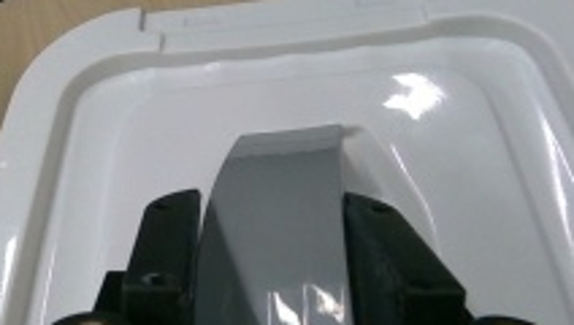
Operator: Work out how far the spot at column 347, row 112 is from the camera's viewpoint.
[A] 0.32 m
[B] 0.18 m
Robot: [B] 0.18 m
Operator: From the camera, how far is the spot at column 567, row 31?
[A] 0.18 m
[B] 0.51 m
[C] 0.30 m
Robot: [A] 0.18 m
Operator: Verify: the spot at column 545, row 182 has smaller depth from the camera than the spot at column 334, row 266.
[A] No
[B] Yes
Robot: [A] No
